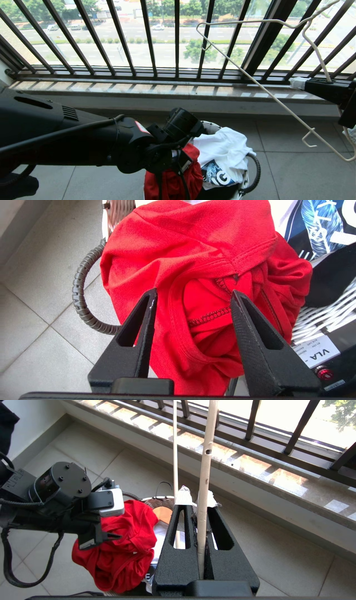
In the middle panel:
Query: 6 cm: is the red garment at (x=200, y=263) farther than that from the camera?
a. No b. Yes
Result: b
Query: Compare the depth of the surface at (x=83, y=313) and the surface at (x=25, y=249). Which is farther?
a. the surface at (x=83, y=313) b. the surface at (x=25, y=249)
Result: b
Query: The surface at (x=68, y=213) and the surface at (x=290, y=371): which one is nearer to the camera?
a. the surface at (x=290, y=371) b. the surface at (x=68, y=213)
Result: a
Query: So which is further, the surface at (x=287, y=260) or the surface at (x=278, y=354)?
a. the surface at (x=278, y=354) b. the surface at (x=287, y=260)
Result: b
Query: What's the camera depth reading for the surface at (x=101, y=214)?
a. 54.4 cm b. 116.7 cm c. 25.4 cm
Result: a
